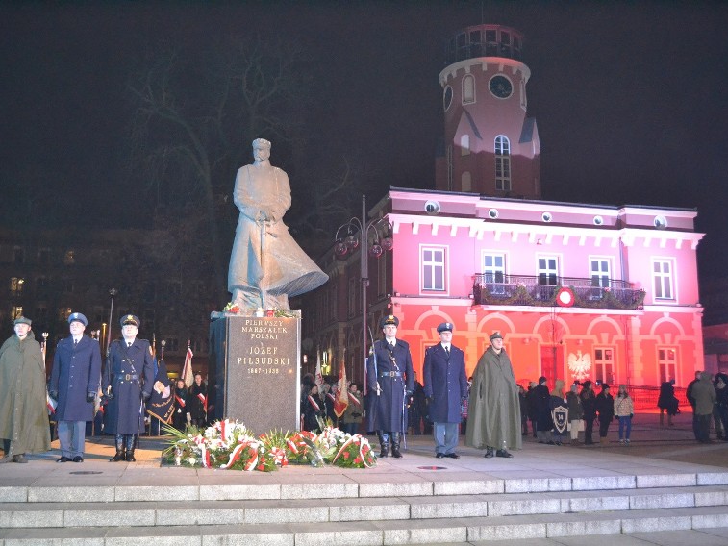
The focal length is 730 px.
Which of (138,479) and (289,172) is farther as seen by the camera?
(289,172)

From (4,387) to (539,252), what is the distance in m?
29.7

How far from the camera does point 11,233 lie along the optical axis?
62.7m

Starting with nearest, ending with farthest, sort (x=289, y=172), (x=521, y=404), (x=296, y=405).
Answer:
1. (x=296, y=405)
2. (x=521, y=404)
3. (x=289, y=172)

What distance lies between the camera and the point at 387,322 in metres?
11.3

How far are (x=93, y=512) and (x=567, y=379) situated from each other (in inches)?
1214

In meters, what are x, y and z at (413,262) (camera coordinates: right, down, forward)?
(2.24, -0.46, 33.68)

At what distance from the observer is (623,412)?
17953 millimetres

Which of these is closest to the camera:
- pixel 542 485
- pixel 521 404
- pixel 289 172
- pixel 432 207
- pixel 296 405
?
pixel 542 485

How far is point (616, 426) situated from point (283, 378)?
1697 cm

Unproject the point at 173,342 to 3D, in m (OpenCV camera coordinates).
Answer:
(-16.10, 5.89, 61.79)

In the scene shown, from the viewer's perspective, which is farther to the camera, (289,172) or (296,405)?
(289,172)

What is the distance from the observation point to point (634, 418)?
27994 millimetres

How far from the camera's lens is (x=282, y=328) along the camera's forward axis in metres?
11.0

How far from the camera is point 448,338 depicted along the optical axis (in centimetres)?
1145

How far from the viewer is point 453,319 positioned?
3378 cm

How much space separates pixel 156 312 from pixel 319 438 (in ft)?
66.8

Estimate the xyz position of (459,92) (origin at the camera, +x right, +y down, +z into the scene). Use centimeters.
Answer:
(529, -1003, 4100)

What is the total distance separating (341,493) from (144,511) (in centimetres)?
208

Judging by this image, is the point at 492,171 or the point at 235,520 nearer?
the point at 235,520

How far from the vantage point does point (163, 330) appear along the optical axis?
94.1ft

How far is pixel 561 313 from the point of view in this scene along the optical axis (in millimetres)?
35338

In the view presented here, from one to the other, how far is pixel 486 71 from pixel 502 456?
32.9 meters
